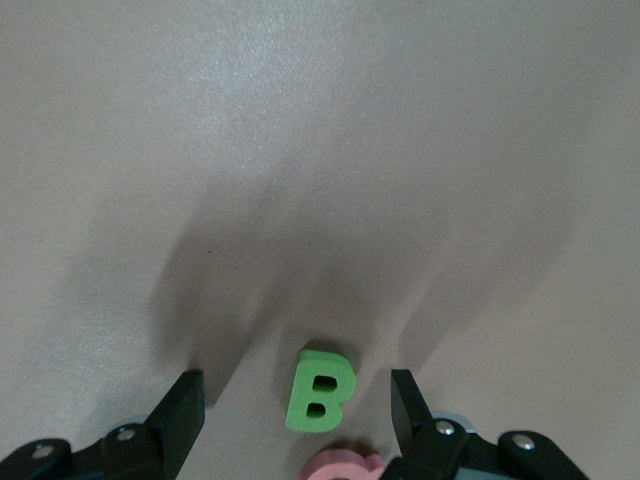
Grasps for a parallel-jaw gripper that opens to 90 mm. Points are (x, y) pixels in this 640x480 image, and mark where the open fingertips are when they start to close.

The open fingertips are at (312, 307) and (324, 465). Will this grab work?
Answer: No

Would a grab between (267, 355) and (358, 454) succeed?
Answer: No

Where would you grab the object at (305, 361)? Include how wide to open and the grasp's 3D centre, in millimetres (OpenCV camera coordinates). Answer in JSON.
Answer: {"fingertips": [[261, 382], [373, 394]], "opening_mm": 47, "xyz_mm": [-1, 60, 156]}

